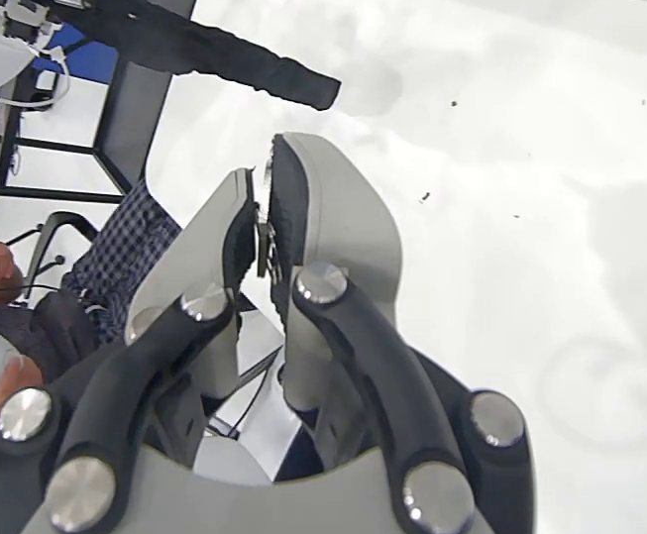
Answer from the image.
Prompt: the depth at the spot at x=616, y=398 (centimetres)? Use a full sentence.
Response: By my estimate, the spot at x=616, y=398 is 33.8 cm from the camera.

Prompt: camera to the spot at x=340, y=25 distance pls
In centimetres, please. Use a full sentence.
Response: In this image, the depth of the spot at x=340, y=25 is roughly 47.0 cm.

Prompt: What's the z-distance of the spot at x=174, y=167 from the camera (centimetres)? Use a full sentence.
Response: The spot at x=174, y=167 appears at a camera distance of 68.9 cm.

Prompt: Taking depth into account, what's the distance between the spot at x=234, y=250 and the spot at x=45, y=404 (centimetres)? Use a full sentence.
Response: As the crow flies, the spot at x=234, y=250 to the spot at x=45, y=404 is 4.5 cm.

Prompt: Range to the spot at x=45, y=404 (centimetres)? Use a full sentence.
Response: From the lens, the spot at x=45, y=404 is about 7.5 cm away.

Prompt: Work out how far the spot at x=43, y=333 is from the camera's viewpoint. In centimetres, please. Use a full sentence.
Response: The depth of the spot at x=43, y=333 is 90.1 cm.

